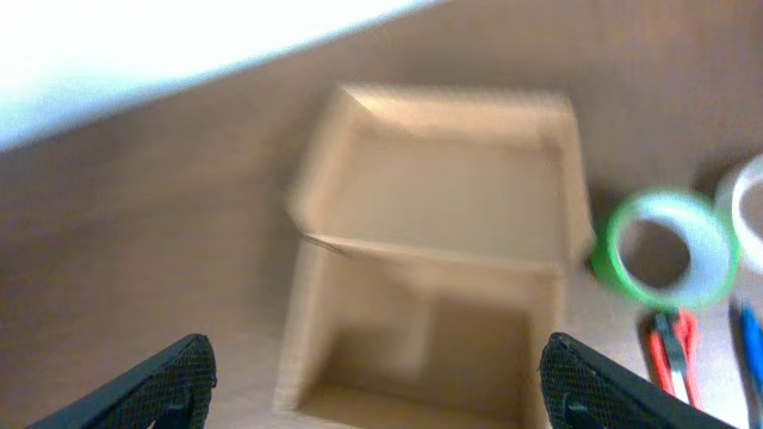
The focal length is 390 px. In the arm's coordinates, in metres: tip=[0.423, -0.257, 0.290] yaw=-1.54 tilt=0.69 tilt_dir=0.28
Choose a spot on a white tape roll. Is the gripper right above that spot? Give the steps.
White tape roll: at (740, 186)
Spot straight below the gripper: (441, 313)
Offset right in the picture: about 0.262 m
Offset up in the picture: about 0.110 m
Picture right, in the arm's axes = (cos(yaw), sin(yaw)) = (cos(-1.54), sin(-1.54)) = (0.031, -1.000)
Picture up, in the arm's axes = (-sin(yaw), cos(yaw)) = (1.000, 0.031)
Move = offset right * picture right + offset up * picture up = 0.262 * (0.031, -1.000) + 0.110 * (1.000, 0.031) = (0.118, -0.259) m
Goal = tip + move = (0.423, -0.257) + (0.118, -0.259) = (0.541, -0.516) m
Length of the move = sqrt(0.118^2 + (-0.259)^2) = 0.285 m
Lined up (within 0.02 m)? 0.285 >= 0.02, so no
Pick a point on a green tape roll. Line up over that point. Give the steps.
Green tape roll: at (680, 210)
Spot straight below the gripper: (441, 313)
Offset right in the picture: about 0.204 m
Offset up in the picture: about 0.088 m
Picture right, in the arm's axes = (cos(yaw), sin(yaw)) = (cos(-1.54), sin(-1.54)) = (0.031, -1.000)
Picture up, in the arm's axes = (-sin(yaw), cos(yaw)) = (1.000, 0.031)
Move = offset right * picture right + offset up * picture up = 0.204 * (0.031, -1.000) + 0.088 * (1.000, 0.031) = (0.094, -0.201) m
Goal = tip + move = (0.423, -0.257) + (0.094, -0.201) = (0.517, -0.458) m
Length of the move = sqrt(0.094^2 + (-0.201)^2) = 0.222 m
Lined up before moving (within 0.02 m)? 0.222 >= 0.02, so no
